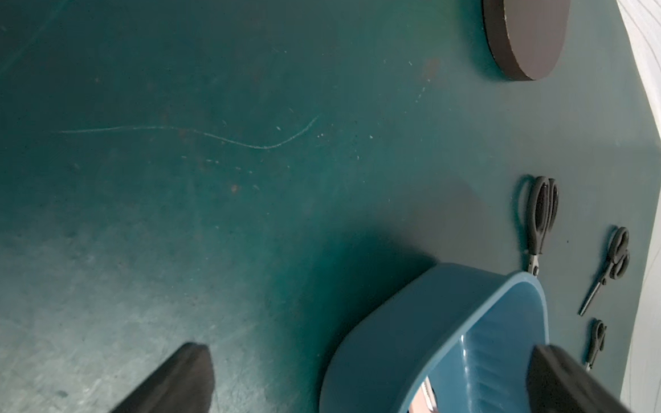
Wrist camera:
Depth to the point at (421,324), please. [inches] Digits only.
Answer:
8.2
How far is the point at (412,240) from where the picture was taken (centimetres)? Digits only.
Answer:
26.0
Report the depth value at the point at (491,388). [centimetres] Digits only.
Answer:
31.2
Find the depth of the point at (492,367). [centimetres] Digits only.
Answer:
30.2
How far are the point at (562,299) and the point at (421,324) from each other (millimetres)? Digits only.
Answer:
325
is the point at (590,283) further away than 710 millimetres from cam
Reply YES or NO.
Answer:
NO
